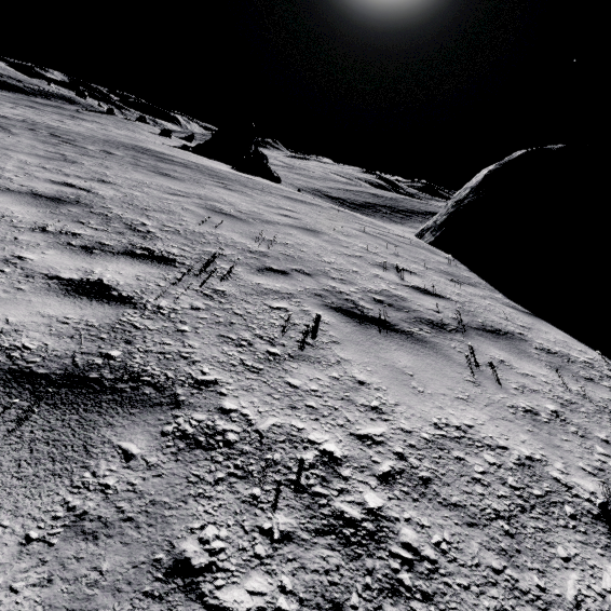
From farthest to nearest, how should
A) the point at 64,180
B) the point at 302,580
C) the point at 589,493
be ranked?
the point at 64,180 → the point at 589,493 → the point at 302,580

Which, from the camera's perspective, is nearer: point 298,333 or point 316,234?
point 298,333

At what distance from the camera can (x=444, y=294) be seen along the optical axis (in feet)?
16.9

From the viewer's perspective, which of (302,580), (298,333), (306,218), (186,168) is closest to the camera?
(302,580)

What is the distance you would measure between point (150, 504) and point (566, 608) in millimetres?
1547

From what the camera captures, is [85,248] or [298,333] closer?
[298,333]

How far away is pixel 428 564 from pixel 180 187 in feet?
28.0

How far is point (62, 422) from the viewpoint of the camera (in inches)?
57.5

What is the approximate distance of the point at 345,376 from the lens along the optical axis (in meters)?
2.36

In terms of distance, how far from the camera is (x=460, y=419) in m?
2.22

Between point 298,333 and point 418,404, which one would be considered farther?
point 298,333

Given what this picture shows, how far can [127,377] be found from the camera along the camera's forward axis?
71.2 inches

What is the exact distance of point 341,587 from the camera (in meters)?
1.14

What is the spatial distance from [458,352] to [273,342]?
1869 mm

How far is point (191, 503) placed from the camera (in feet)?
4.18

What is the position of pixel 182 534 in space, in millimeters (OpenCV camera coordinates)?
(-398, 748, 1171)

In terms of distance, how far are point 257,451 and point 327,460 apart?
0.33 meters

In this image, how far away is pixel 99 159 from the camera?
30.8 feet

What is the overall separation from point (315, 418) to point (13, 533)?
1.22 m

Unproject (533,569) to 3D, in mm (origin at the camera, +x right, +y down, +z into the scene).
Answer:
(909, 1047, 1378)

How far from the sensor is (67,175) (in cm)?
627

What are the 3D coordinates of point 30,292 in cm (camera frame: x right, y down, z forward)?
(-181, -9, 234)

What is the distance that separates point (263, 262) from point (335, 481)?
321 centimetres
